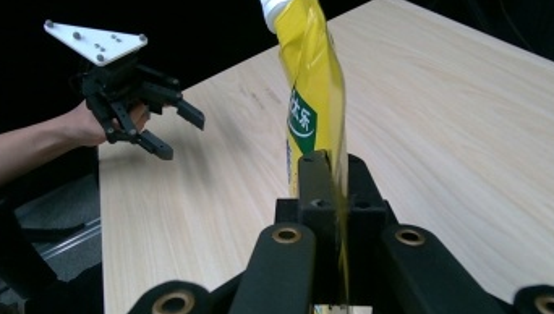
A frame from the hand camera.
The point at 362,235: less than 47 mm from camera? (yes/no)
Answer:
No
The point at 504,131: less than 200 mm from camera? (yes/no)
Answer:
No
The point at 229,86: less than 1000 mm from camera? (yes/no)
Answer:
Yes
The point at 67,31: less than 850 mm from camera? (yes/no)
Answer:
Yes
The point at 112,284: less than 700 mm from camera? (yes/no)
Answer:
Yes
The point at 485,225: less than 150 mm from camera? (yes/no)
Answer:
No
